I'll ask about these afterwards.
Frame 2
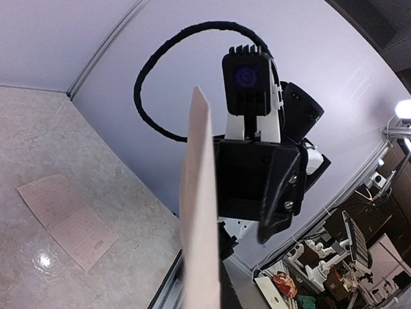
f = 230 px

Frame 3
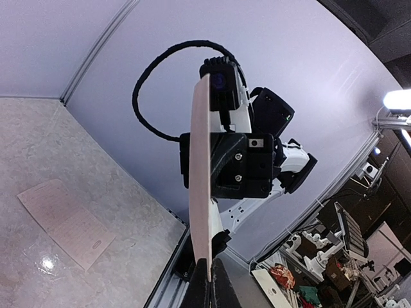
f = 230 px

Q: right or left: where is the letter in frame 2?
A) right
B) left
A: B) left
